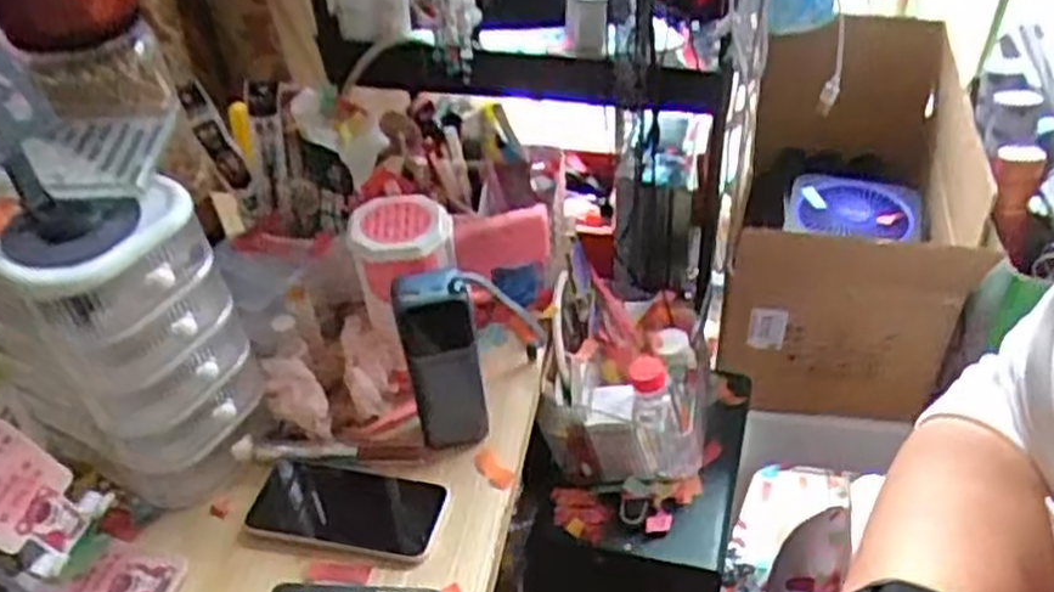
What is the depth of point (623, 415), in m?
0.839
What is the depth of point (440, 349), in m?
0.698
